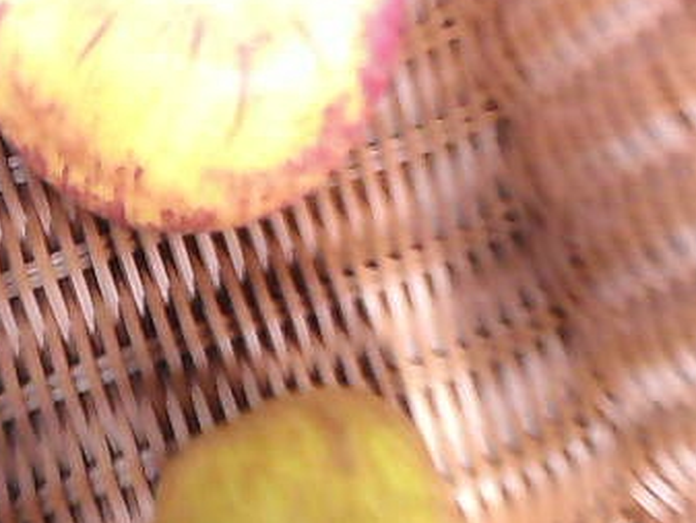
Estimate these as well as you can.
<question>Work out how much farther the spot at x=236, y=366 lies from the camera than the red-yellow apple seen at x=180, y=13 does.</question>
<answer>6.1 cm.</answer>
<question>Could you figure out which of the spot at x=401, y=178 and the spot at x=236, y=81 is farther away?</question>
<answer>The spot at x=401, y=178.</answer>
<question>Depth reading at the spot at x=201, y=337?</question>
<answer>19.1 cm.</answer>
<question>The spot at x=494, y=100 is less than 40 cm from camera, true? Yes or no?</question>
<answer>Yes.</answer>
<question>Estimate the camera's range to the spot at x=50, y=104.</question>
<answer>13.5 cm.</answer>
